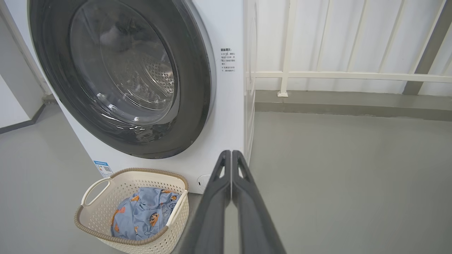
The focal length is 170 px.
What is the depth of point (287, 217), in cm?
51.2
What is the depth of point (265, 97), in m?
1.090
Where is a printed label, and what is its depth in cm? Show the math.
Pixel: (228, 55)
Edges: (228, 48), (228, 72)
Size in the image = 72 - 48 = 24 px
Actual size ≈ 4.4 cm
Distance from the camera = focal length · actual size / size in the image = 170 · 4.4 / 24 = 31.2 cm
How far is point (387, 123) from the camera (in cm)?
88.6
